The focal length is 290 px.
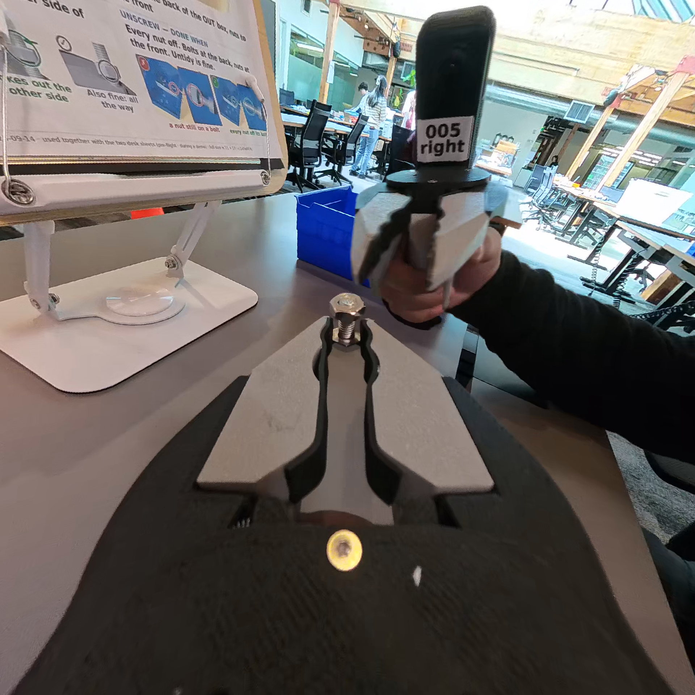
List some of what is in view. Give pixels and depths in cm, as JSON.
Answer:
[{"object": "white stand", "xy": [124, 300], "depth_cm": 31.6}, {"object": "blue bin", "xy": [323, 222], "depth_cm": 45.4}, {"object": "grey table", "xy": [94, 432], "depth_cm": 21.4}, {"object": "hex nut", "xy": [346, 306], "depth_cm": 12.9}, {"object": "black sleeve", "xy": [582, 376], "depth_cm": 28.5}]

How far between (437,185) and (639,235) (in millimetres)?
3531

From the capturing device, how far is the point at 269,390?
89mm

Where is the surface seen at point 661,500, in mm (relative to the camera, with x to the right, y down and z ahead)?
(1319, 641, 1226)

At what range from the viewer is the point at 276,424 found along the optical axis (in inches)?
3.06

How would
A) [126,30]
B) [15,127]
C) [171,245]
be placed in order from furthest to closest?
[171,245]
[126,30]
[15,127]

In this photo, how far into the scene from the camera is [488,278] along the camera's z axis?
257 mm

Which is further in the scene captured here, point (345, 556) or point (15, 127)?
point (15, 127)

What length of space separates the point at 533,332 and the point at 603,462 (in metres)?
0.160

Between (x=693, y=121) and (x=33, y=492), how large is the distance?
28.478 feet

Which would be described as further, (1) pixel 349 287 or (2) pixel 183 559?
(1) pixel 349 287

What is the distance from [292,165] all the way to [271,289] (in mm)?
3906

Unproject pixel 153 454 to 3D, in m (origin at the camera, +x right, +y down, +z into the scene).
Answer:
(-0.141, 0.077, 0.212)

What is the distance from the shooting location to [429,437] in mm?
74

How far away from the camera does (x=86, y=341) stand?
0.896 feet

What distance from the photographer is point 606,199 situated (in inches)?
171.09

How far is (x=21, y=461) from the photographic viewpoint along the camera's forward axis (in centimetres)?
19.0

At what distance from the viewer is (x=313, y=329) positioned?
11.9 centimetres
